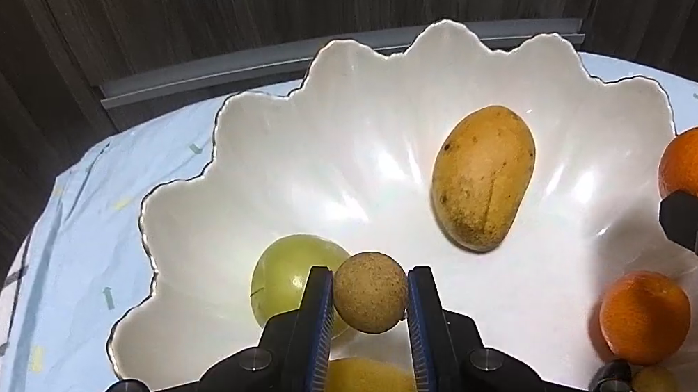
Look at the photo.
After rotating the image a quarter turn to the left, would the mango sit below or above the green fruit at <284, 278>?
=> above
Tap the green fruit at <284, 278> on its left side, camera view. Does the green fruit at <284, 278> end up farther or closer, relative to the mango?
=> closer
